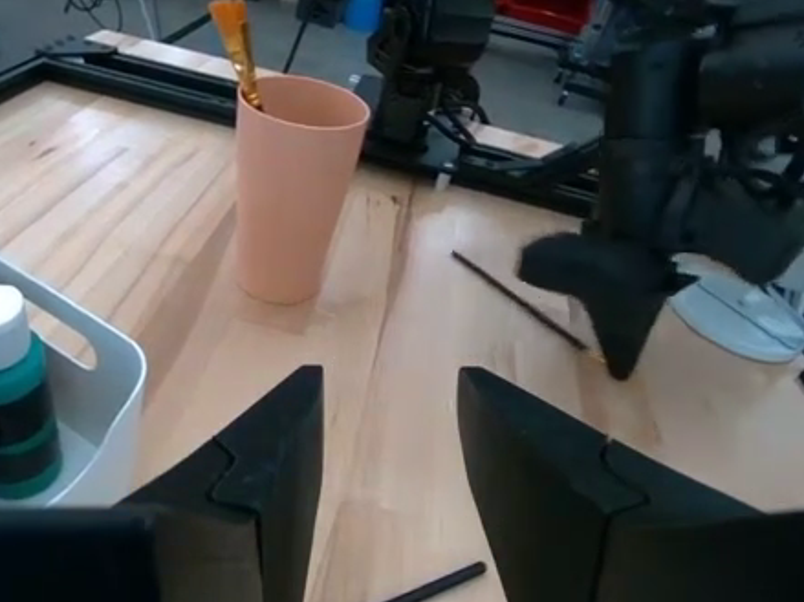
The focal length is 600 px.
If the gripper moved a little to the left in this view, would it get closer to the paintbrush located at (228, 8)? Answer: yes
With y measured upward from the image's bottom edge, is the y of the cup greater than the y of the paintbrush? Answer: no
